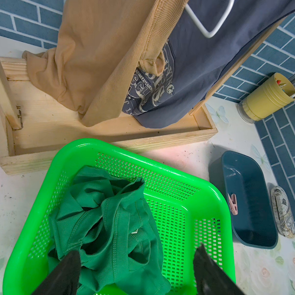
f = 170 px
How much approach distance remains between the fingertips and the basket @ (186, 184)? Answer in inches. approximately 9.5 inches
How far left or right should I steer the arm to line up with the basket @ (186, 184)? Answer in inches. 4.4 inches right
